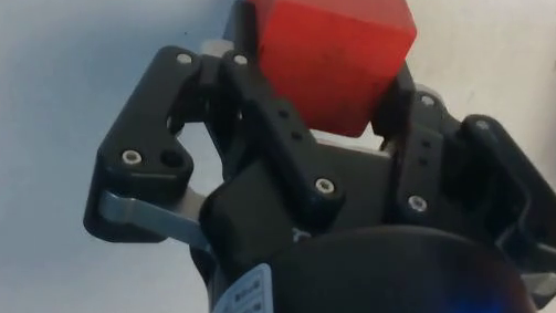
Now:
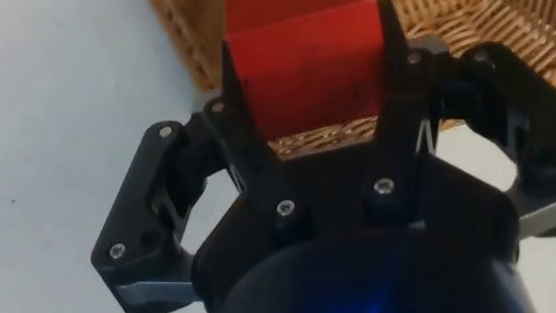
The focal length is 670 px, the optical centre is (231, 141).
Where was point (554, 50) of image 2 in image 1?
out of view
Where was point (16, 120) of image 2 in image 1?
hidden
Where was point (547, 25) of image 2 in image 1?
out of view
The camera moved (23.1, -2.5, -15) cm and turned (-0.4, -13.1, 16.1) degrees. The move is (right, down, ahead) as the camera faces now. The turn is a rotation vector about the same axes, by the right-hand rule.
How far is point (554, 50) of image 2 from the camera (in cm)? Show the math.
Match in image 1: out of view, so can't triangulate
Depth ≈ 34.2 cm
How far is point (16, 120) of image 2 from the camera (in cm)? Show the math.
Match in image 1: hidden, so can't triangulate
Depth ≈ 43.3 cm
